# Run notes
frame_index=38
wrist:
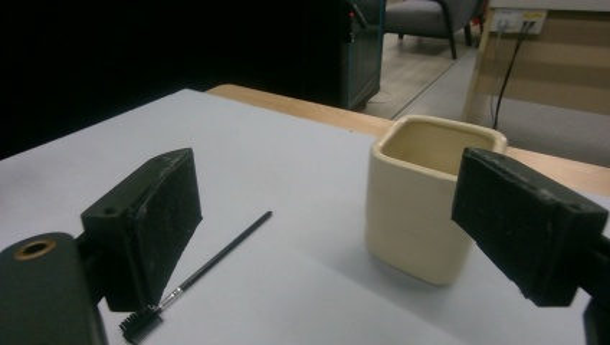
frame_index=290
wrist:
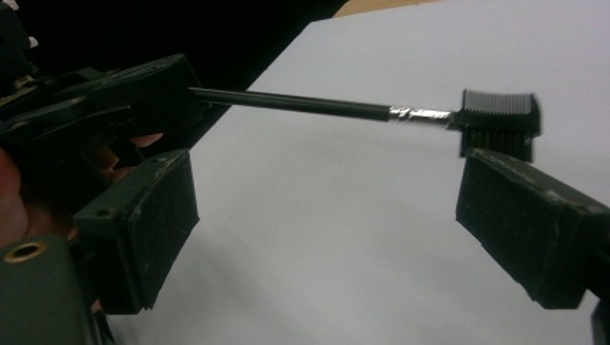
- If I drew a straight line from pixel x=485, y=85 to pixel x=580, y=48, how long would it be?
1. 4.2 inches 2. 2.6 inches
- 2
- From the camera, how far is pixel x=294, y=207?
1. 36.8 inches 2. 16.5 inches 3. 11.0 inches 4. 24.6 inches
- 3
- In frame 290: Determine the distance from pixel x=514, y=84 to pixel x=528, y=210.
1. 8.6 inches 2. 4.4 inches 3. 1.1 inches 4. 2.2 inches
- 1
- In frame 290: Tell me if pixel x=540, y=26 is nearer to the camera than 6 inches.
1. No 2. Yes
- 1
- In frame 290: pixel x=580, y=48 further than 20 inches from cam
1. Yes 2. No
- 2
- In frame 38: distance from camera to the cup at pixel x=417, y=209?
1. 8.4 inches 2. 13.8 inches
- 1
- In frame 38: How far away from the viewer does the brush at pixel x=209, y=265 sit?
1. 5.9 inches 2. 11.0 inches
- 2
